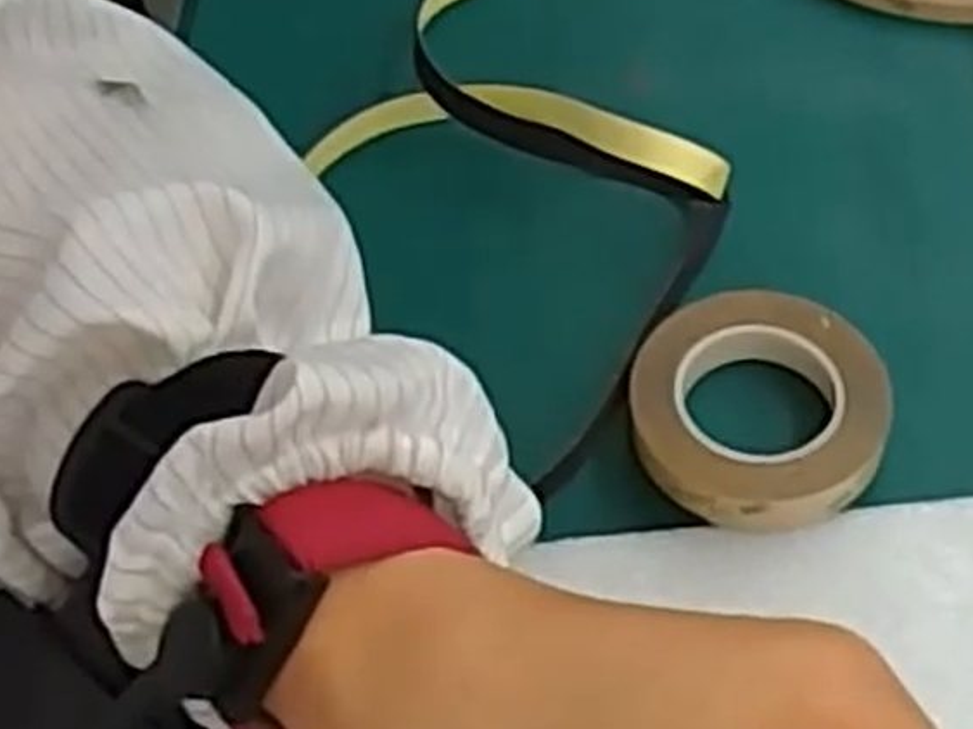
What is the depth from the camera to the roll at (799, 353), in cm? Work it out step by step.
Opposite edges: (628, 410), (893, 410)
Actual span across the view ≈ 6.6 cm
Span in pixels = 893 - 628 = 265 px
Focal length ≈ 1370 px
Distance from the camera = focal length · actual span / span in pixels = 1370 · 6.6 / 265 = 34.1 cm
